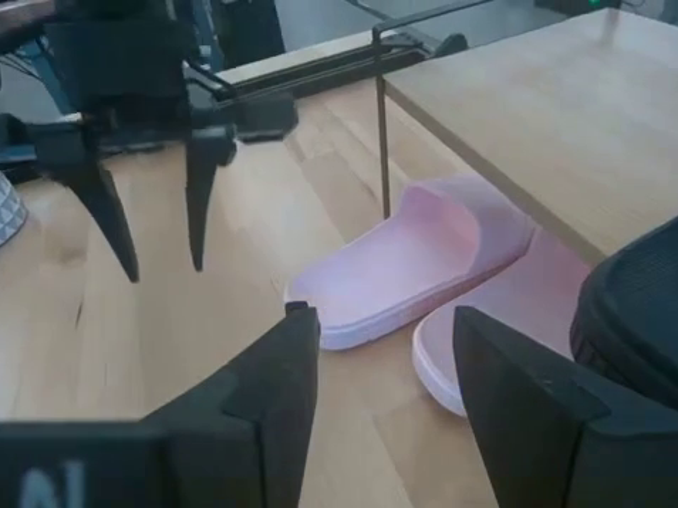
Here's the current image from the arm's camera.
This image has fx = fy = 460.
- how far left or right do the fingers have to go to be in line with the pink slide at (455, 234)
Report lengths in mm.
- Right 77 mm.
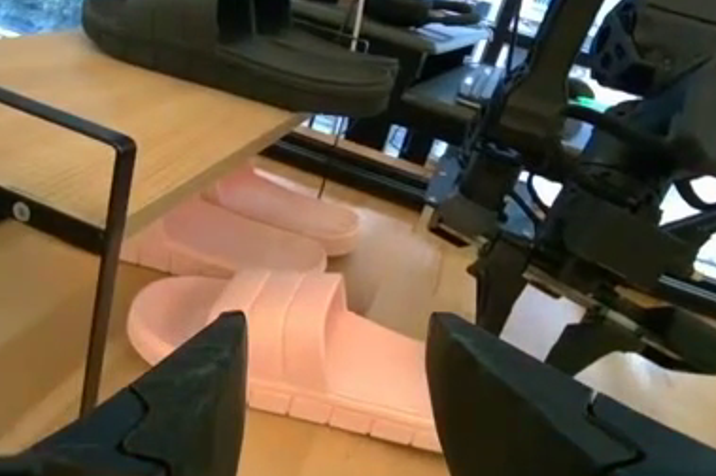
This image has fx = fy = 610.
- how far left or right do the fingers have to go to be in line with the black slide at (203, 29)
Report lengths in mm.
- Left 57 mm.
